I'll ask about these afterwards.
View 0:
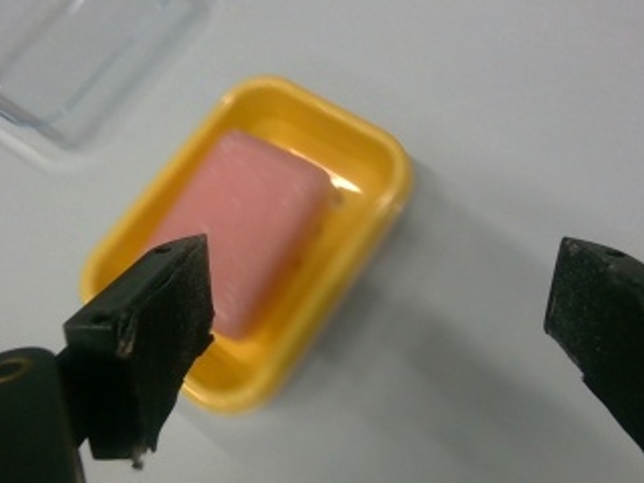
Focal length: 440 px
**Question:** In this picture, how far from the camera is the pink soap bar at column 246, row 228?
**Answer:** 7 in

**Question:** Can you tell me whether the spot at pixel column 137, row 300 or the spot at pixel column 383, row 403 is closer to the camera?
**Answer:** the spot at pixel column 137, row 300

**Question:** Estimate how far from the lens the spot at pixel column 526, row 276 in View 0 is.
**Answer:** 8 in

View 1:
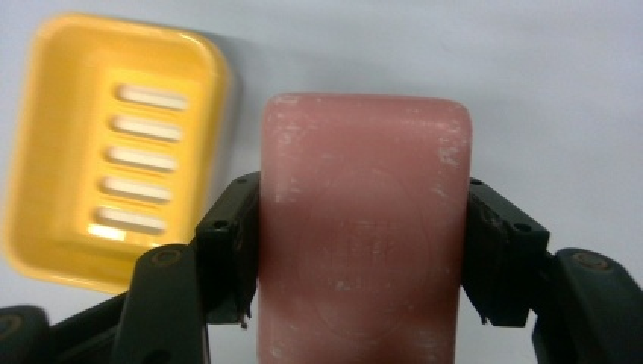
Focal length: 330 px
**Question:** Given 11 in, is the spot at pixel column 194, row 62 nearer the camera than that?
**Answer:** yes

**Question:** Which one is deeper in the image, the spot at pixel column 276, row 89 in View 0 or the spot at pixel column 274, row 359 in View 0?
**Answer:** the spot at pixel column 276, row 89 in View 0

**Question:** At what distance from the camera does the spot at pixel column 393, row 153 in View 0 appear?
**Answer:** 7 in

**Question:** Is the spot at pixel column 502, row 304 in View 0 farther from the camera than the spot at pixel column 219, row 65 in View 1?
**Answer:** yes

